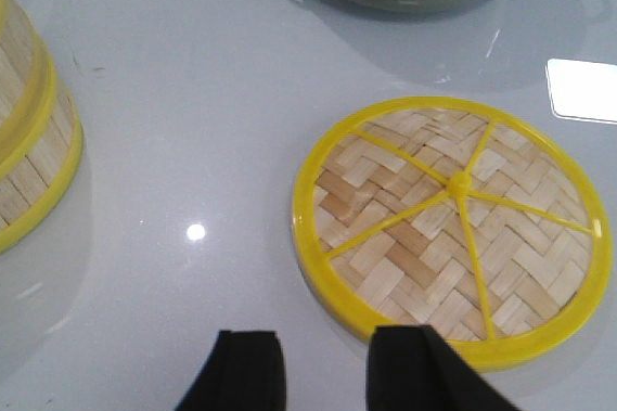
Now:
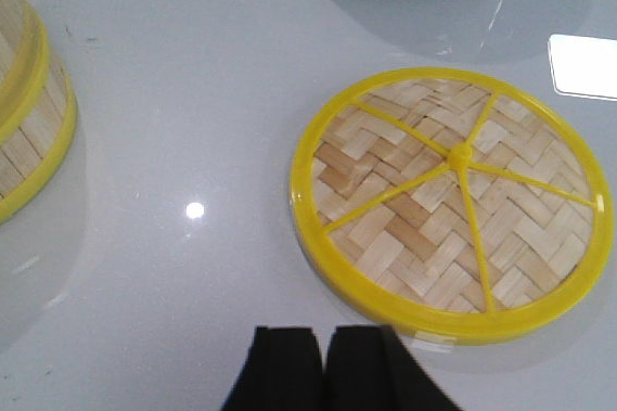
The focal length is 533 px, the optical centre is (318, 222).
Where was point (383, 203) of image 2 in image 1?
[383, 230]
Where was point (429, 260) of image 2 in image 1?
[430, 288]
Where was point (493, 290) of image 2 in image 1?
[494, 317]
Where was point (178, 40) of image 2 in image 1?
[182, 69]
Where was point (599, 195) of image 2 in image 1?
[596, 222]
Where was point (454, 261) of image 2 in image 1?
[454, 289]
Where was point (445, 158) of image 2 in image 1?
[444, 186]
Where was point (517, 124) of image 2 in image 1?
[515, 152]
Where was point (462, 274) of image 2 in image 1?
[462, 302]
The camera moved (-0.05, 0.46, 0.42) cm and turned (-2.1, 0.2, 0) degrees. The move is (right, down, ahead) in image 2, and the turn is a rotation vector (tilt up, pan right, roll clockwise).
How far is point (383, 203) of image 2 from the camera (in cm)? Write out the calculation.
Match in image 1: (383, 230)
Lens distortion: small
With the camera's turn undone = (383, 230) rotated by (2.1, -0.2, 0) degrees = (381, 210)
Parallax in y = 210 - 203 = 7 px, too small to triangulate
Estimated depth ~ 34.5 cm
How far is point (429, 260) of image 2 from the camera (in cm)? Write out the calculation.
Match in image 1: (430, 288)
Lens distortion: small
With the camera's turn undone = (430, 288) rotated by (2.1, -0.2, 0) degrees = (428, 268)
Parallax in y = 268 - 260 = 8 px, too small to triangulate
Estimated depth ~ 32.8 cm
